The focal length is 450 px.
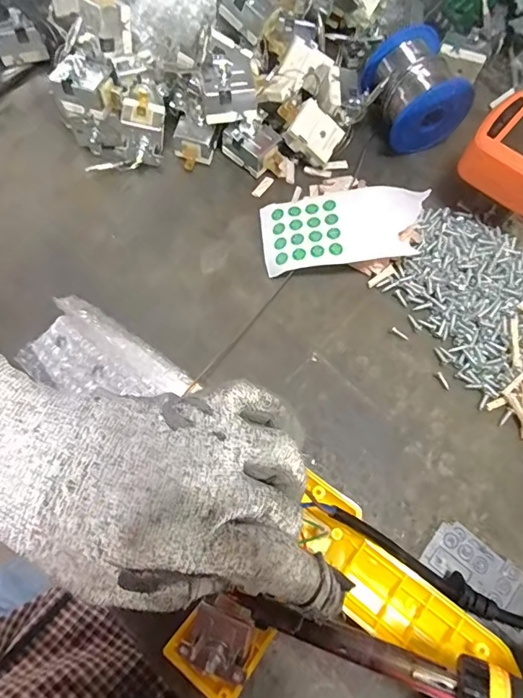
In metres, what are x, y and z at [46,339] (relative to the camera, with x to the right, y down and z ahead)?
(-0.140, -0.006, 0.292)

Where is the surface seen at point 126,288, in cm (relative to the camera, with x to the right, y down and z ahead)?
(-9.7, -4.4, 32.2)

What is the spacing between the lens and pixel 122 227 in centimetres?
33.9

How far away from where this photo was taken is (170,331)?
315mm

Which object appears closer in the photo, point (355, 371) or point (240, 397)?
point (240, 397)

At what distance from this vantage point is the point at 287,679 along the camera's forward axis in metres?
0.25

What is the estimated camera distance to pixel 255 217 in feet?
1.13

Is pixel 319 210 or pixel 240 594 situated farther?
pixel 319 210

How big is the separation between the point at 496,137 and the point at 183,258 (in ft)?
0.74

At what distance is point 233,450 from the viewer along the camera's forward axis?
18.4 centimetres

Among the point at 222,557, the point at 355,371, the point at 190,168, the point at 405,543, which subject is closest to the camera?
the point at 222,557

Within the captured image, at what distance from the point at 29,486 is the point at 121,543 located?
42 millimetres

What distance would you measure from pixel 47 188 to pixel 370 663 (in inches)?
14.45

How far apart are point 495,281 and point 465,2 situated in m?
0.25

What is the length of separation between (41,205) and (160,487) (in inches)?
10.74

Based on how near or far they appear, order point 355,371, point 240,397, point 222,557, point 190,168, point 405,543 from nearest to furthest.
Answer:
point 222,557, point 240,397, point 405,543, point 355,371, point 190,168

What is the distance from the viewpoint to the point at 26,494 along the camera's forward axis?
0.17 metres

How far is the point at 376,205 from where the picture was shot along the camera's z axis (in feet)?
1.07

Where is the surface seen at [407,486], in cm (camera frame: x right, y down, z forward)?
(9.2, 8.6, 28.3)

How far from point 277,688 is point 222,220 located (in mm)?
302

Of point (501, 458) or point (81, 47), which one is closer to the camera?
point (501, 458)

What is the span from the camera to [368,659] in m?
0.18

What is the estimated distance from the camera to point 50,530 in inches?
6.47
